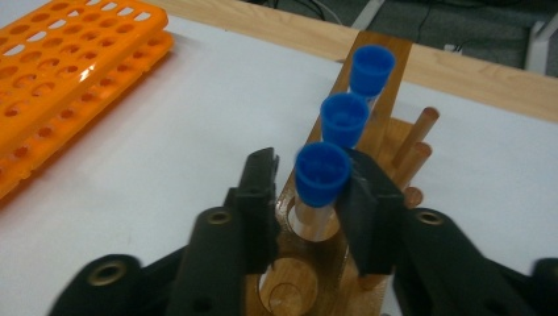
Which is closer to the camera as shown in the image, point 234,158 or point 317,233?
point 317,233

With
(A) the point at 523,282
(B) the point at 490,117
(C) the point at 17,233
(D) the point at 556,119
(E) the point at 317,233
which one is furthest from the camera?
(D) the point at 556,119

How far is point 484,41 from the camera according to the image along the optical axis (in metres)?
1.309

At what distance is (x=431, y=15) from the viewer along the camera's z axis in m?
1.439

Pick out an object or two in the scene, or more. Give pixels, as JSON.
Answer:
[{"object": "wooden rack", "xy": [296, 277]}]

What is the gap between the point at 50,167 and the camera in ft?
0.779

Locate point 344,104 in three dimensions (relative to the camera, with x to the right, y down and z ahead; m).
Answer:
(0.019, -0.015, 0.082)

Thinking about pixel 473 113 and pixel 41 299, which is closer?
pixel 41 299

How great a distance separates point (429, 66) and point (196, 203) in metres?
0.293

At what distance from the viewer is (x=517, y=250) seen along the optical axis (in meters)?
0.190

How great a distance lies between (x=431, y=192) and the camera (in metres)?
0.216

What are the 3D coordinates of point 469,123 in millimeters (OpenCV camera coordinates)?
(169, -31, 252)

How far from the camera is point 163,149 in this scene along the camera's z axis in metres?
0.245

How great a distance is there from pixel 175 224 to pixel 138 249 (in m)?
0.029

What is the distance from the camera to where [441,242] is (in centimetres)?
6.2

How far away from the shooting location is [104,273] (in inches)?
2.26

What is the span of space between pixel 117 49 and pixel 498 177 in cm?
33.2
